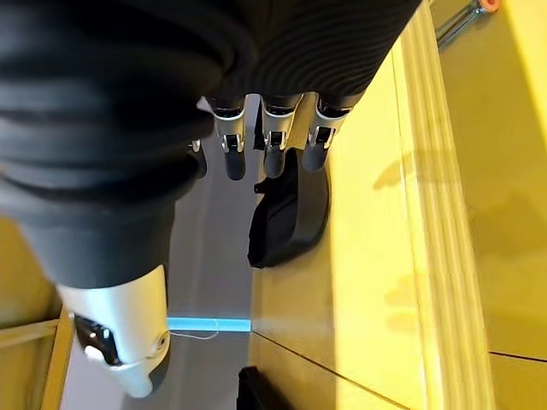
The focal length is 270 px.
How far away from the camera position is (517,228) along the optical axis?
0.371m

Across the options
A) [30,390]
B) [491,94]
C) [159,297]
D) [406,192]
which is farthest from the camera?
[30,390]

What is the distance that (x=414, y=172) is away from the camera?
0.551 ft

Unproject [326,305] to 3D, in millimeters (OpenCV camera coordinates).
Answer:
(66, 88, 272)

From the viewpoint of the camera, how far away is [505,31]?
1.283 feet

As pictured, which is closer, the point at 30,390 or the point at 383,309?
the point at 383,309

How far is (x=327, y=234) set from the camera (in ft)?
0.951

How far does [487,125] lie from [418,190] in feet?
1.249

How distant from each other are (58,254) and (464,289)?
0.182m

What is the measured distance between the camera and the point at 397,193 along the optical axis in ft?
0.592

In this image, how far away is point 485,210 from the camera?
1.351 feet

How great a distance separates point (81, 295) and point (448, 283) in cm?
16.9

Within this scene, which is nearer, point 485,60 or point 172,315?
point 485,60

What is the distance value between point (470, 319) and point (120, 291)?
170 mm

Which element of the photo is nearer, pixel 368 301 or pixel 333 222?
pixel 368 301

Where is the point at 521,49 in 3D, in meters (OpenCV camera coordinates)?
(0.368, -0.238, 0.371)

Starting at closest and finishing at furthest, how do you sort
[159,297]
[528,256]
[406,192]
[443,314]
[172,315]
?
[159,297] < [443,314] < [406,192] < [528,256] < [172,315]

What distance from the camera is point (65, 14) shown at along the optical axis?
0.113ft

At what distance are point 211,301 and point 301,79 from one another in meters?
0.798

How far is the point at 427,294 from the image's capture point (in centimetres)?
14.6

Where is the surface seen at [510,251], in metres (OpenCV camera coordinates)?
(0.351, 0.047, 0.377)

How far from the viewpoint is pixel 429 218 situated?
15.8cm

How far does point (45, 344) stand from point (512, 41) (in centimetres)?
97.2
